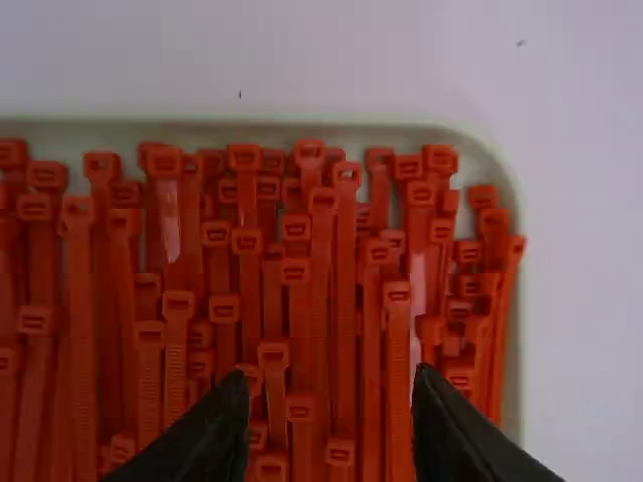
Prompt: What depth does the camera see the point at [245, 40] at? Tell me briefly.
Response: Maybe 5.3 inches.

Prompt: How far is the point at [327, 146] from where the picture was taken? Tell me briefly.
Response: Close to 5.2 inches.

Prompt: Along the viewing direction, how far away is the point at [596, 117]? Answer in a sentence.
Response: That's 6.2 inches.

